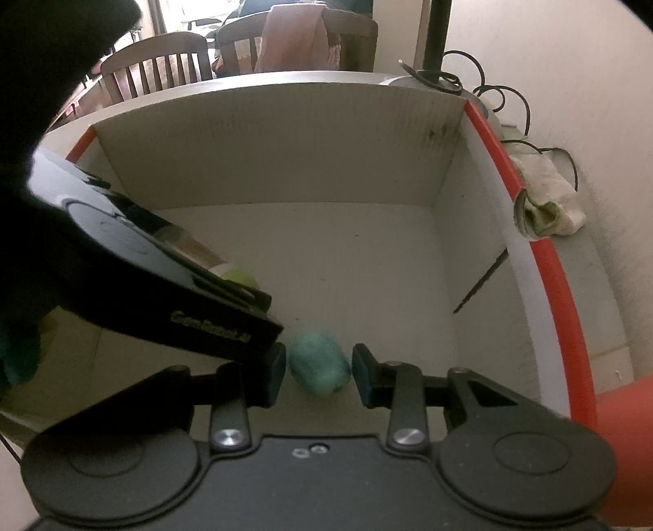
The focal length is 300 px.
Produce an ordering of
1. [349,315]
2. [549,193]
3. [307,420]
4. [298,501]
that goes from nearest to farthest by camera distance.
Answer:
1. [298,501]
2. [307,420]
3. [349,315]
4. [549,193]

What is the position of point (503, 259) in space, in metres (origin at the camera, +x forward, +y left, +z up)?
(0.129, -0.089, 0.010)

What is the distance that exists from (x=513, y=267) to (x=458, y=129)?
10.5 cm

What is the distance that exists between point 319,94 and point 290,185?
7.9 cm

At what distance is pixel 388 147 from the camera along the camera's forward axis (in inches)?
7.51

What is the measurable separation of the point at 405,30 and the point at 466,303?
191.3 cm

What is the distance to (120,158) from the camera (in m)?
0.186

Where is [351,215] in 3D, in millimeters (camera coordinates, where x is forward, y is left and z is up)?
(232, -24, 49)

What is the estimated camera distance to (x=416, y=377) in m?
0.084

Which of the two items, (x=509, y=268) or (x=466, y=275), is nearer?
(x=509, y=268)

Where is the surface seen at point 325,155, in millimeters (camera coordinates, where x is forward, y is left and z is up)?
(199, -4, 86)

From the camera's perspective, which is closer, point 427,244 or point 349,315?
point 349,315

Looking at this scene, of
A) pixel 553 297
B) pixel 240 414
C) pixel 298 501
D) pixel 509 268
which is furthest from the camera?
pixel 509 268

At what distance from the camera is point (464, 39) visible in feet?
1.557

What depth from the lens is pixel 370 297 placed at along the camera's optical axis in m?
0.200

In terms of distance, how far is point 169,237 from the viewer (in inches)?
6.88

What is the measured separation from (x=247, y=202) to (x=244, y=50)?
30.84 inches

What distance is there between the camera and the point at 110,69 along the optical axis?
0.622 metres

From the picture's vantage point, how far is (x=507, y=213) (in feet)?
0.401

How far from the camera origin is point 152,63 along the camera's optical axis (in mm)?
653

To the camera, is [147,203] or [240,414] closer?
[240,414]

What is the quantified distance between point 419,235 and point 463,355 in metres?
0.097

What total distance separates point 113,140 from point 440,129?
0.234 m
